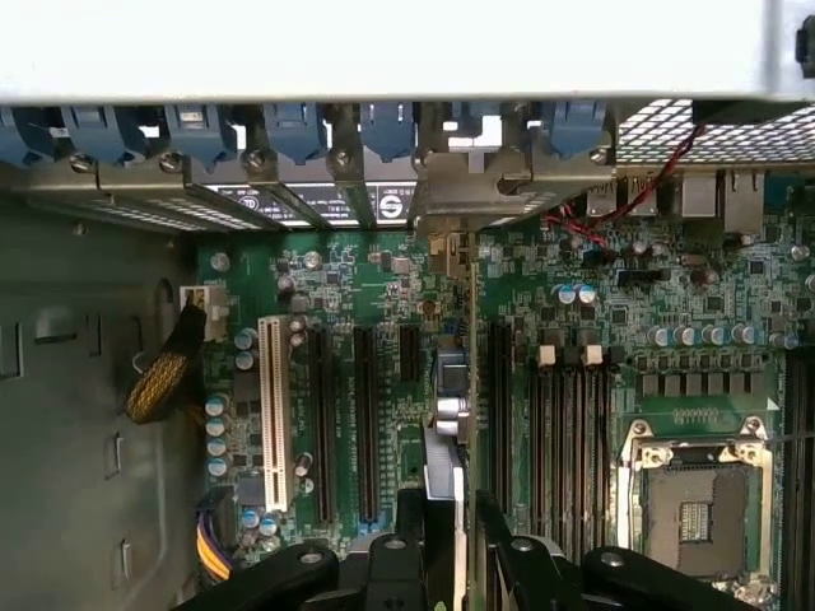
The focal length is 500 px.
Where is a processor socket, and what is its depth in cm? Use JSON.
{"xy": [694, 508], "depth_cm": 23.9}
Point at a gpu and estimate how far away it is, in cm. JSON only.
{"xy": [448, 446], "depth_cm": 13.8}
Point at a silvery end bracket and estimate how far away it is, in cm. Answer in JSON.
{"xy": [476, 190], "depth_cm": 12.2}
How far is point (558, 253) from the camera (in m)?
0.23
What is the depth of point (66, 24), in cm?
7.4
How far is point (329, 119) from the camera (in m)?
0.12
